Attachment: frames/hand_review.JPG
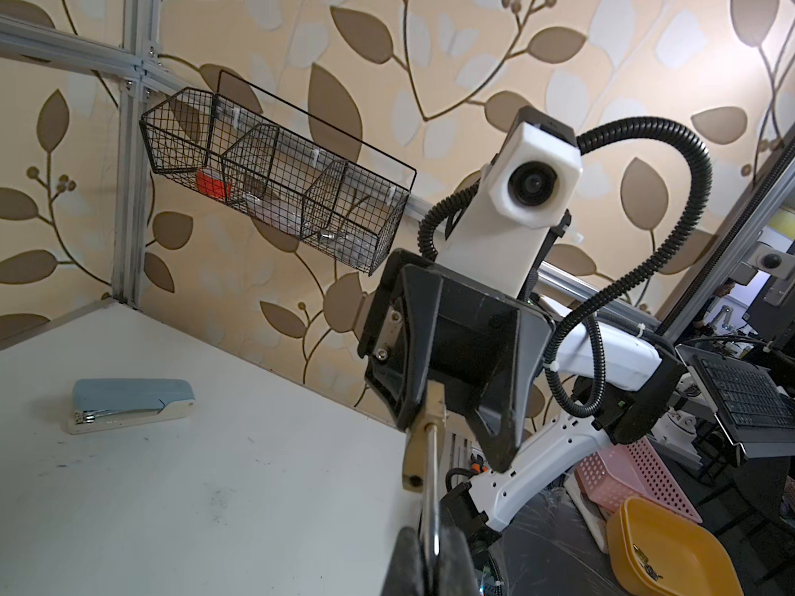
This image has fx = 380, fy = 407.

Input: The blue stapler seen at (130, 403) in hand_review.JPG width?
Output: Approx. 6.9 cm
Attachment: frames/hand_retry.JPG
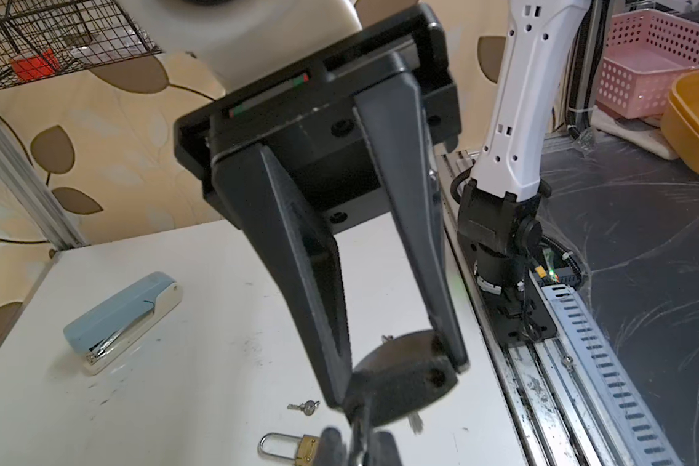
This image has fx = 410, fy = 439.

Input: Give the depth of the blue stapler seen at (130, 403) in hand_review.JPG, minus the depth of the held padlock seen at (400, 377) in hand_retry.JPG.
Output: 43.9 cm
